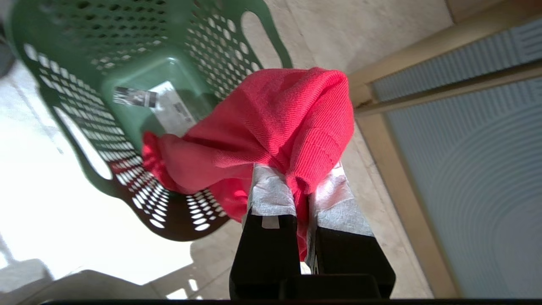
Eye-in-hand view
How far is the point at <143, 29> from me, looking through this camera? In millimeters, please.
Approximately 516 millimetres.
How far is the point at <143, 29> from the point at <89, 51>? In millimeters, please.
Approximately 103 millimetres.
What's the spatial distance between the point at <139, 108> and the point at <144, 32>? In millimeters, please.
Approximately 177 millimetres.
What is the direct line distance between the point at <107, 99> and the point at <185, 60>? In millimeters, please.
Approximately 193 millimetres.
Could you estimate how far the point at <185, 60> is from the camera? In millimeters, please.
Approximately 648 millimetres.
